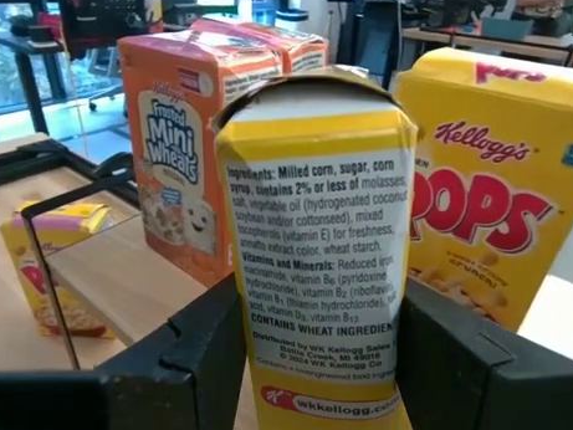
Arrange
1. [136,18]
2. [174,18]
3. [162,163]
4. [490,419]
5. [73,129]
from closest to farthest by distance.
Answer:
1. [490,419]
2. [162,163]
3. [136,18]
4. [174,18]
5. [73,129]

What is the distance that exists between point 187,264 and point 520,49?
2762 mm

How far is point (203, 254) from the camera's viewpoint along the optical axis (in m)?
0.212

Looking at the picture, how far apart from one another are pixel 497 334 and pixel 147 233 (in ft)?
0.707

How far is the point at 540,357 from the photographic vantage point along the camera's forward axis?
0.060m

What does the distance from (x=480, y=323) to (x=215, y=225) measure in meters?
0.142

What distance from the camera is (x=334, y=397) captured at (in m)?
0.089

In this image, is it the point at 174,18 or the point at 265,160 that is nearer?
the point at 265,160

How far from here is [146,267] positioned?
235mm

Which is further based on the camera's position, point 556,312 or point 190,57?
point 556,312

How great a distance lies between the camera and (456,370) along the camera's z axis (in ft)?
0.215

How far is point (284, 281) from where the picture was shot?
8.2cm

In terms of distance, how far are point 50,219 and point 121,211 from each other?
255 millimetres

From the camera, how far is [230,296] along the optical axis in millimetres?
88

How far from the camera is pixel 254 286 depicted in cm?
8.6

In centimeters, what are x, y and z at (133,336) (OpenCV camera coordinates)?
(-7.4, 5.8, 19.1)

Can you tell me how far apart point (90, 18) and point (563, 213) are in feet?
8.017

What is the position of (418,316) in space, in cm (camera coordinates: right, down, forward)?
(2.6, 2.0, 8.0)

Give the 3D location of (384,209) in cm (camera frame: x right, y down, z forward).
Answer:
(1.8, -0.1, 7.6)

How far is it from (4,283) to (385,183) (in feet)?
1.574

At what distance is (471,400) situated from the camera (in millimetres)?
62

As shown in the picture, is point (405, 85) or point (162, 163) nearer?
point (405, 85)

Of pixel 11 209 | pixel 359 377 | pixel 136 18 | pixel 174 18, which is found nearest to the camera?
pixel 359 377
